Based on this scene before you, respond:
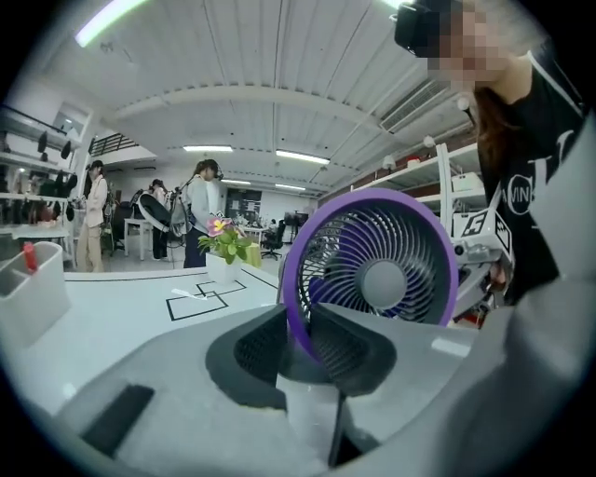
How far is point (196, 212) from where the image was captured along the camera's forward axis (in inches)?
40.59

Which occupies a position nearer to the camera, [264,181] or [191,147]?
[191,147]

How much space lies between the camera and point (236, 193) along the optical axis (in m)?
4.96

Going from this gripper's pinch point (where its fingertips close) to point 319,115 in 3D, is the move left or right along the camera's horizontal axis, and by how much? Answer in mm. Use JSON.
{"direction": "right", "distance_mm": 360}

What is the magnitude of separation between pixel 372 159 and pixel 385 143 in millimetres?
754

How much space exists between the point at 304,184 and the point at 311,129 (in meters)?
2.67

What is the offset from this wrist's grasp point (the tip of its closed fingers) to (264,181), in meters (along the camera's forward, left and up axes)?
(4.880, 1.242, 2.072)

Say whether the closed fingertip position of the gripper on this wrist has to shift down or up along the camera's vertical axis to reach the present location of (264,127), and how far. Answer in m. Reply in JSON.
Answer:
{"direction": "up", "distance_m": 2.200}

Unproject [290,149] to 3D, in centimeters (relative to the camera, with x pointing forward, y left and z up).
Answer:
(317.3, 19.6, 212.8)

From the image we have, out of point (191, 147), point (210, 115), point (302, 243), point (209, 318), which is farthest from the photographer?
point (191, 147)

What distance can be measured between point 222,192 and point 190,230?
4.62 meters

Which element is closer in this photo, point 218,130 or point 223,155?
point 218,130

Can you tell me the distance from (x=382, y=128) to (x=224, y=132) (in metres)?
3.12

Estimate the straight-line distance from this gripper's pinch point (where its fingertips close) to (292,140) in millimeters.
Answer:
3426

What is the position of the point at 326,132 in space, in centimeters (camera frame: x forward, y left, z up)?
(239.1, -56.1, 202.5)

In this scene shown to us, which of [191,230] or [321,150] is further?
[321,150]

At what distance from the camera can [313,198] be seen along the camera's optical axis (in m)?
5.14

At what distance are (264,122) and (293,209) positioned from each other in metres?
3.08

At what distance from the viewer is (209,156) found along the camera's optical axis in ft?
11.56

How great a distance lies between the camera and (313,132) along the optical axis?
2436 millimetres

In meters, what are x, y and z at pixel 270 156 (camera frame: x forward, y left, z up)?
(3.563, 0.761, 2.196)

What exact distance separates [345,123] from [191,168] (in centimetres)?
472.3

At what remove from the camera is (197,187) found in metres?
1.04

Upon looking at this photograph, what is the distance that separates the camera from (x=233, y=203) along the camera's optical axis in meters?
4.93

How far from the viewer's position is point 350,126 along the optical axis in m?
2.08

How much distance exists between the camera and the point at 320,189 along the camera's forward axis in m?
5.00

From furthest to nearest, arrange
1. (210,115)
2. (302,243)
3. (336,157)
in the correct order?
(336,157) > (210,115) > (302,243)
